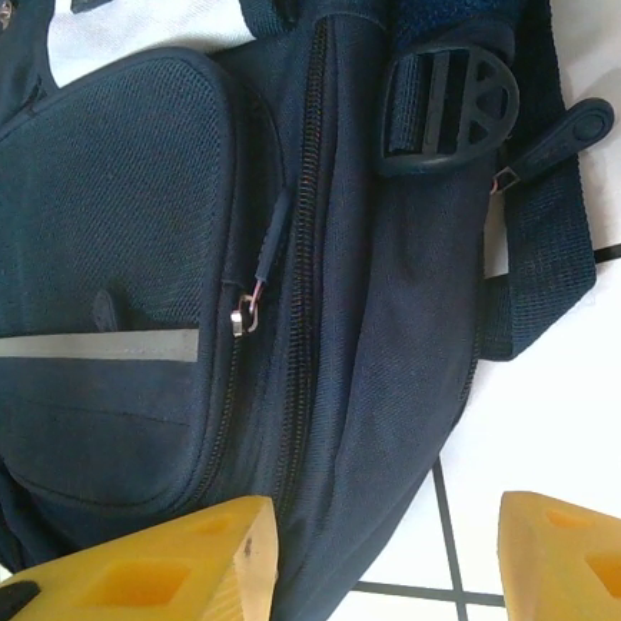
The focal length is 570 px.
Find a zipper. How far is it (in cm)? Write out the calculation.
Position in the image: (299, 372)
Endpoints: (288, 512), (323, 21)
Size in pixels = √((323 - 288)² + (512 - 21)²) = 492 px
Actual size ≈ 14.0 cm
Depth = focal length · actual size / size in pixels = 570 · 14.0 / 492 = 16.2 cm
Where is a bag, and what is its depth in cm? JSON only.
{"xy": [233, 169], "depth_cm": 16.4}
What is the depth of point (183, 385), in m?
0.17
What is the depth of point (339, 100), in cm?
15.4
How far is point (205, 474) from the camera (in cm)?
16.7
